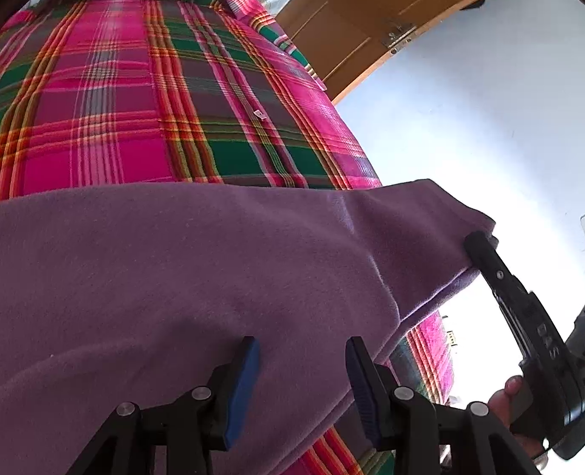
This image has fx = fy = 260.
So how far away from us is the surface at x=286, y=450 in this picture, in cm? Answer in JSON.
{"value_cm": 9.7}
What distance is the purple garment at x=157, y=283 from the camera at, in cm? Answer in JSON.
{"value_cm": 10.4}
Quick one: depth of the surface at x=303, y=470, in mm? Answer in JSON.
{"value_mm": 102}
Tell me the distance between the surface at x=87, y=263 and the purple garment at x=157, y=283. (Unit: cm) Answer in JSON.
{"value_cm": 3.5}
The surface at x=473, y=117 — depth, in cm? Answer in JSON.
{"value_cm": 91.5}
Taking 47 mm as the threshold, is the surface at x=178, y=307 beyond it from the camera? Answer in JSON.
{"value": true}
